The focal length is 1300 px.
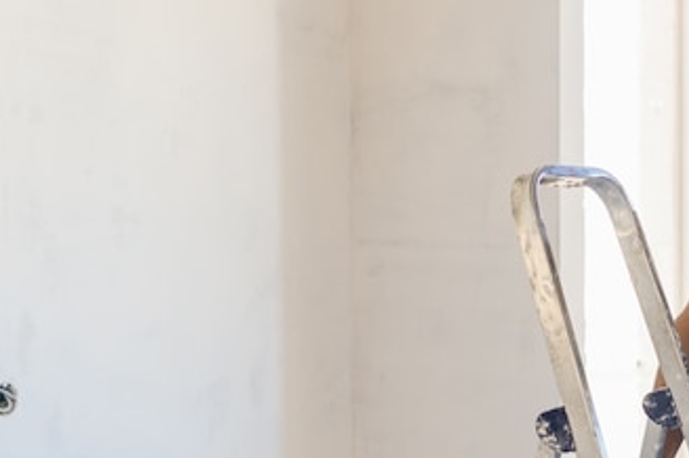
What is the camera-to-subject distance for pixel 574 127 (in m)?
2.86

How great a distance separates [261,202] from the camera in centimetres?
274

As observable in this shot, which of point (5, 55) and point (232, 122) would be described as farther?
point (232, 122)

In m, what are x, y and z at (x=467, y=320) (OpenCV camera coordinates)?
(0.28, 0.21, 2.91)

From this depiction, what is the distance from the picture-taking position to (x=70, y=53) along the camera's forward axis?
2.20 meters

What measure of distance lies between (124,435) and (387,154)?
986mm

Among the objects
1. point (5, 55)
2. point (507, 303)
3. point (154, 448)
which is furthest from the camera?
point (507, 303)

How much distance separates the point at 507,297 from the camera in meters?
2.85

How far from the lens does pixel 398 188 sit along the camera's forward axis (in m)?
2.99

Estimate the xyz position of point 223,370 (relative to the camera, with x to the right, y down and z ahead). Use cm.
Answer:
(-24, 28, 262)

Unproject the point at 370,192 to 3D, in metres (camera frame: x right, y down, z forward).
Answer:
(0.06, -0.09, 3.03)

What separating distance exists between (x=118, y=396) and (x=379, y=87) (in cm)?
104

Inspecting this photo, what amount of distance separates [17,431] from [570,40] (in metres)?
1.45

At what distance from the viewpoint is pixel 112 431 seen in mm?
2304

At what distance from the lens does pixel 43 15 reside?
2128 mm

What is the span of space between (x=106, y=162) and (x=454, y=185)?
0.91 metres

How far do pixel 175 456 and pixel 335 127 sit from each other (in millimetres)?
893

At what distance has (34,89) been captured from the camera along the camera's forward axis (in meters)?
2.11

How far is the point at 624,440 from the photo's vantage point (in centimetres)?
496

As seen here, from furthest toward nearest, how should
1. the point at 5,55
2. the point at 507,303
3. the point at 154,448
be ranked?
the point at 507,303, the point at 154,448, the point at 5,55

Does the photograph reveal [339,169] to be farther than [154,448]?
Yes

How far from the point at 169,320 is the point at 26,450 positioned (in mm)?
438
